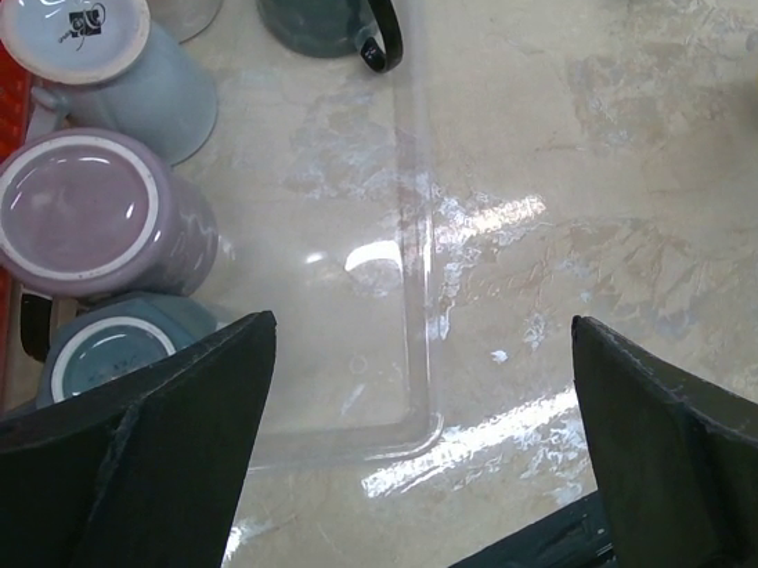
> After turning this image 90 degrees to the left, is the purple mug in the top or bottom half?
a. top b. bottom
b
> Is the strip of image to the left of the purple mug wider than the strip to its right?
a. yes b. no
b
